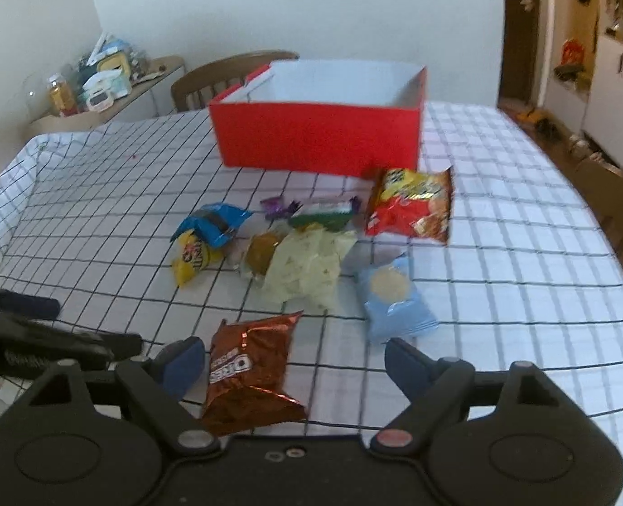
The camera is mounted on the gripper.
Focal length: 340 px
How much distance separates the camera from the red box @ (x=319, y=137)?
39.3 centimeters

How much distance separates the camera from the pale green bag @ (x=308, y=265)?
27.6 centimeters

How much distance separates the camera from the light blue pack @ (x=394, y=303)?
27.0 centimeters

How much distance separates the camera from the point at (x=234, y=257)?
32.5 centimeters

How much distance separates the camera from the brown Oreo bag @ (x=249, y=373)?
19.8 centimeters

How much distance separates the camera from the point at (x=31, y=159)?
59.9 centimeters

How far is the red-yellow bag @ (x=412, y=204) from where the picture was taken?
30.6 centimeters

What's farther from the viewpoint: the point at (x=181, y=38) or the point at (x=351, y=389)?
the point at (x=181, y=38)

